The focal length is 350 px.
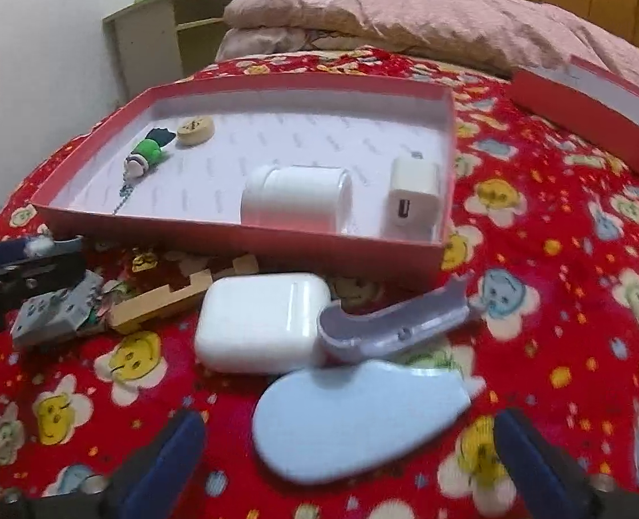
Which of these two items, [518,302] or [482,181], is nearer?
[518,302]

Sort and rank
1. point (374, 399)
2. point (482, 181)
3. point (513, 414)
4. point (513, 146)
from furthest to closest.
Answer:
point (513, 146)
point (482, 181)
point (374, 399)
point (513, 414)

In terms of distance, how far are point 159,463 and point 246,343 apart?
0.06 metres

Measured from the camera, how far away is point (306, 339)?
0.404 ft

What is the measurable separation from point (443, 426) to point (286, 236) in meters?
0.09

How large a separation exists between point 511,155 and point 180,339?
245mm

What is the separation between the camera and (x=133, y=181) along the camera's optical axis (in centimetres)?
23.8

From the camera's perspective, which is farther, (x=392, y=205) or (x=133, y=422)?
(x=392, y=205)

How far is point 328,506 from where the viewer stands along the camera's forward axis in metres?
0.10

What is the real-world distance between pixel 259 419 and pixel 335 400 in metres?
0.03

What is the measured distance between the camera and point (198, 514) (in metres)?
0.10

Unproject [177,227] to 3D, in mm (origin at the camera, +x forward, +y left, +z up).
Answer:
(157, 67, 17)

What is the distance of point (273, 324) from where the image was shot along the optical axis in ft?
0.42

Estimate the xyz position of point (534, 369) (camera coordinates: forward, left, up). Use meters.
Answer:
(0.119, -0.089, -0.043)

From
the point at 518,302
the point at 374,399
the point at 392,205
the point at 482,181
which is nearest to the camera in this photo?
the point at 374,399

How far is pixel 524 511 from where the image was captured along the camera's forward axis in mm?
82

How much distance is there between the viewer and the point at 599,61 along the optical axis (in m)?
0.46

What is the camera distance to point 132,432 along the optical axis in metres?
0.12

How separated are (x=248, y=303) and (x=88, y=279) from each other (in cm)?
9.8

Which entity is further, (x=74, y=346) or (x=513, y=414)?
(x=74, y=346)

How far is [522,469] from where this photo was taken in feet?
0.23

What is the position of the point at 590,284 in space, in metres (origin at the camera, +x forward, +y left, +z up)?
(0.139, -0.137, -0.008)

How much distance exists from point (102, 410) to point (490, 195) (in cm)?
23.7
